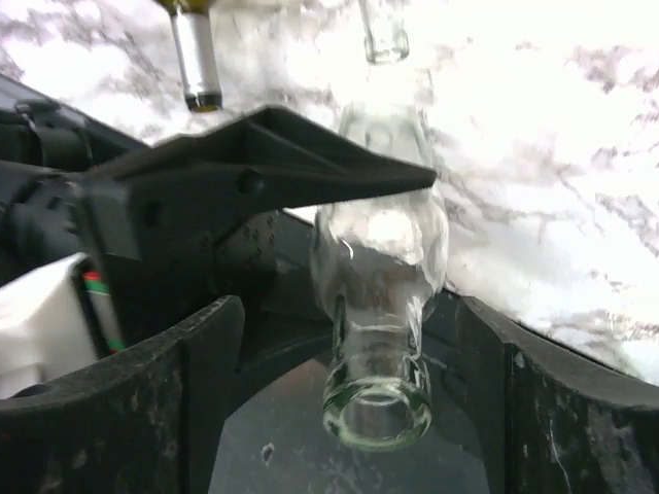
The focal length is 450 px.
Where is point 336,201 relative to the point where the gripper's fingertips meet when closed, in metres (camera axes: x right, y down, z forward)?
(-0.005, -0.037, 0.018)

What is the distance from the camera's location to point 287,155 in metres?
0.178

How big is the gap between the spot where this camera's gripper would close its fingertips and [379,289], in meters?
0.017

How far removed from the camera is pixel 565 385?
0.071 metres

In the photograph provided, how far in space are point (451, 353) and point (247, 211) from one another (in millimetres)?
285

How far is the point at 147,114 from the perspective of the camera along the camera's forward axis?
503 mm

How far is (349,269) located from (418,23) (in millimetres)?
273

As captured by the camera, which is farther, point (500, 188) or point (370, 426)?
point (500, 188)

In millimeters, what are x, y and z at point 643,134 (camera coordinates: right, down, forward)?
(220, -79, 294)

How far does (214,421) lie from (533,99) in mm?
314

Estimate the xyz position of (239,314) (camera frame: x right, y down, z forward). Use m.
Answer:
(-0.029, 0.022, 0.150)

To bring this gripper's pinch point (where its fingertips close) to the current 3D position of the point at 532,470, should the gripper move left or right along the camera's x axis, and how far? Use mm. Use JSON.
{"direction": "right", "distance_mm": 31}

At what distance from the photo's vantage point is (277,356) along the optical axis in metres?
0.186

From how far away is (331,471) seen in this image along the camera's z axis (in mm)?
451

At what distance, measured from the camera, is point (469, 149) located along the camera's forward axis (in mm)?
351

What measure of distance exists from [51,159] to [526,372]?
54.1 cm

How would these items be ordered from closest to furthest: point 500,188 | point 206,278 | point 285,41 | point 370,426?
1. point 370,426
2. point 206,278
3. point 500,188
4. point 285,41

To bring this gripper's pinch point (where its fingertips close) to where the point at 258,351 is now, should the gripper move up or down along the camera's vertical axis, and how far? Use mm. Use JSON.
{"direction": "down", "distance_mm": 23}

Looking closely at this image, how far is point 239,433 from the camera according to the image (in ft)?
1.637

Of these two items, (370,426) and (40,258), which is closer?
(370,426)

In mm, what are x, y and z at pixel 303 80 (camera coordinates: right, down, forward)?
(-23, -151, 410)

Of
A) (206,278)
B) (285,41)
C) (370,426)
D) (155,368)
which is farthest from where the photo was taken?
(285,41)

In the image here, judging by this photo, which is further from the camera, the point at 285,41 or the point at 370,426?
the point at 285,41

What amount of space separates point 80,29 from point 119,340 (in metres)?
0.519

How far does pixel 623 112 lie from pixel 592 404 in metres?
0.316

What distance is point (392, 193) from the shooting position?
17.4cm

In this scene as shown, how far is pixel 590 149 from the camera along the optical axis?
1.019 ft
